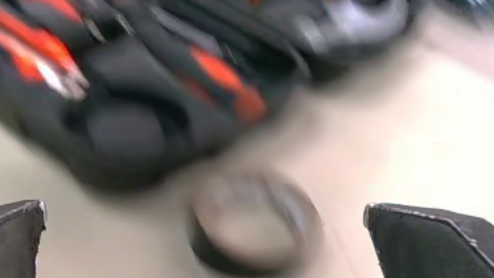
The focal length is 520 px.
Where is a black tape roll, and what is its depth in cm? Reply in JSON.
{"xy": [252, 221], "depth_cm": 20.9}
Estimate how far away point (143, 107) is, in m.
0.240
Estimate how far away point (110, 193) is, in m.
0.218
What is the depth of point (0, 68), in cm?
24.0
